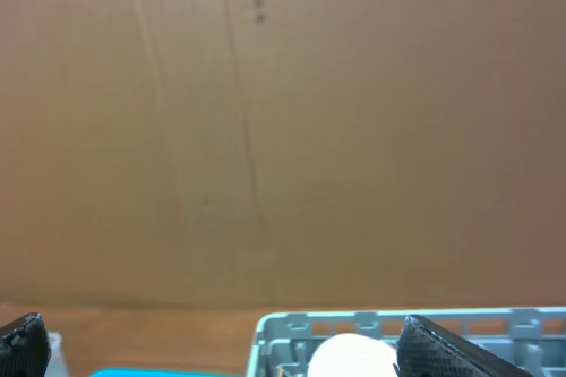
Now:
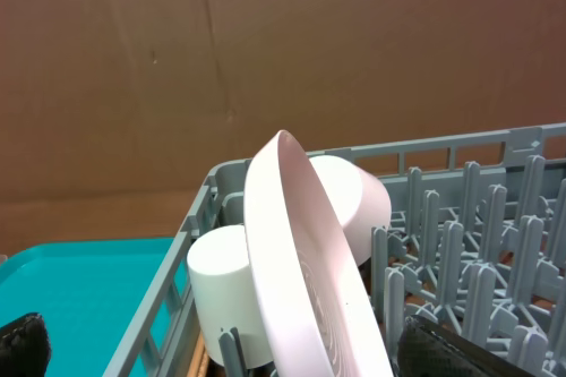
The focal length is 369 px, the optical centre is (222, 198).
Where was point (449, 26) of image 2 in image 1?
[457, 197]
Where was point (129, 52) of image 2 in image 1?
[185, 198]
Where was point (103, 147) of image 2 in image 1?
[156, 268]
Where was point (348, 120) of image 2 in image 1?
[372, 262]
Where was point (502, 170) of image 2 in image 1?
[509, 341]
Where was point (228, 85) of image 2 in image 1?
[268, 228]
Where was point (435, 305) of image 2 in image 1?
out of view
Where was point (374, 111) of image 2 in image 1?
[395, 256]
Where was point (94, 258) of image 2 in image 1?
out of view
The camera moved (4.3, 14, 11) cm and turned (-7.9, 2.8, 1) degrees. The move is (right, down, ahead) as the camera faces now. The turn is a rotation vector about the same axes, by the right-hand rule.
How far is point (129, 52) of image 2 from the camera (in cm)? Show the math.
In image 1: (185, 198)
Lens distortion: small
With the camera's turn undone = (185, 198) rotated by (7.9, -2.8, -1) degrees = (166, 147)
Shift in y = 147 − 52 = 95 px
Pixels from centre = 147 − 198 = -51 px
Depth = (focal length × move down − pixels from centre × move ahead) ÷ shift = (369 × 14 − (-51) × 11) ÷ 95 = (5166 − (-561)) ÷ 95 = 5727 ÷ 95 = 60.3 cm
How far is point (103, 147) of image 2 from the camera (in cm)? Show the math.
In image 1: (156, 268)
Lens distortion: small
With the camera's turn undone = (156, 268) rotated by (7.9, -2.8, -1) degrees = (139, 218)
Shift in y = 218 − 147 = 71 px
Pixels from centre = 218 − 198 = 20 px
Depth = (focal length × move down − pixels from centre × move ahead) ÷ shift = (369 × 14 − 20 × 11) ÷ 71 = (5166 − 220) ÷ 71 = 4946 ÷ 71 = 69.7 cm
